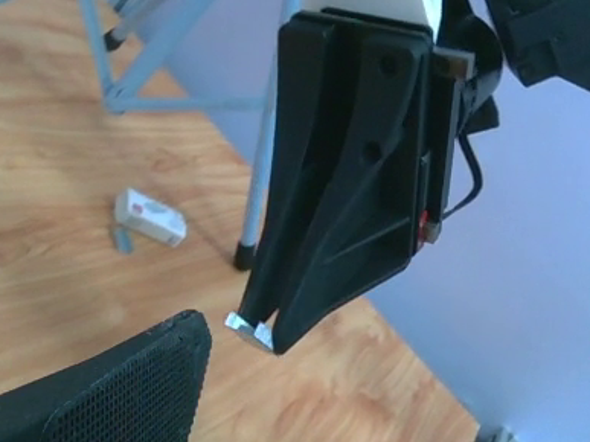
How far does the spot at <163, 430> sit from the spot at <139, 323> in centimeters? Round it. Answer in JSON. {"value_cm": 37}
How far does the spot at <288, 294> sit from the spot at <488, 326> in centimeters? Round it. Answer in JSON. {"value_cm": 59}
How far does the spot at <563, 435> sit from the spot at <105, 241> in centimeters? Round it. Answer in JSON. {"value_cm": 58}
At what distance from the camera does the spot at <563, 435> appear in centimeters? Round it. Answer in JSON. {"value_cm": 76}
Between the spot at <163, 430> and the spot at <139, 323>, how much farther out is the latter in centimeters? Round it. Answer in JSON. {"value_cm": 36}
Work out how far the spot at <328, 401> is from the camera's viewpoint. Report lengths in centimeters. Round it. Answer in JSON. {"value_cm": 57}
